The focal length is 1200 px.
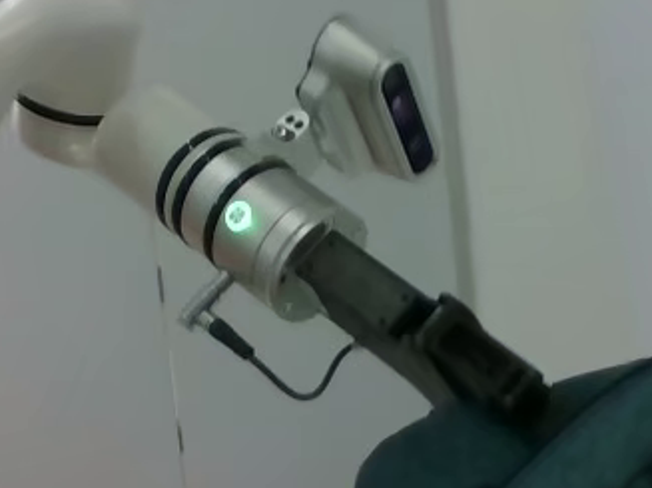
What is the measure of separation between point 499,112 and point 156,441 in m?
0.589

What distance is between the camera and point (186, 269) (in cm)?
145.2

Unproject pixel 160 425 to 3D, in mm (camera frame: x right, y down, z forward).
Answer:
(-201, 221, 1471)

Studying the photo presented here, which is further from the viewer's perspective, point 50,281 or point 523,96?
point 50,281

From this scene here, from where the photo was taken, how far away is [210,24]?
144.3 centimetres

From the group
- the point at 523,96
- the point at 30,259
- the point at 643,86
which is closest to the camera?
the point at 643,86

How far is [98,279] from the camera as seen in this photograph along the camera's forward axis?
4.760 ft

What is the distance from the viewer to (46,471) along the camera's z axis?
146.3cm

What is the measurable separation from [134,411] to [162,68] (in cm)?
41.3

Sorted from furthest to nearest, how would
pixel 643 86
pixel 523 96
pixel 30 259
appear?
pixel 30 259, pixel 523 96, pixel 643 86

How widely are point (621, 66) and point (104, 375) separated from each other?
772 millimetres

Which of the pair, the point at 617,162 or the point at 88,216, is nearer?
the point at 617,162

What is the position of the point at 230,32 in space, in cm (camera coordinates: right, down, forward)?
(-11.3, -25.1, 144.5)

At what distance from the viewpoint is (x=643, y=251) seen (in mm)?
954

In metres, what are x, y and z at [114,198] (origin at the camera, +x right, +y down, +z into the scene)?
(-0.250, -0.054, 1.446)

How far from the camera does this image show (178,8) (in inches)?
56.69

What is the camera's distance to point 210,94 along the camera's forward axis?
1.449m

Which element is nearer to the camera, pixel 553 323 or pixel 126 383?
pixel 553 323

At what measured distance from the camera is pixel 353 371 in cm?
147.9

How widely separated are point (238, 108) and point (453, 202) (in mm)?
281

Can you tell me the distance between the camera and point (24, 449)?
145.9 centimetres

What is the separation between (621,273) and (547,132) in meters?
0.176

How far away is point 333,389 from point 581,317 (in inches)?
18.14
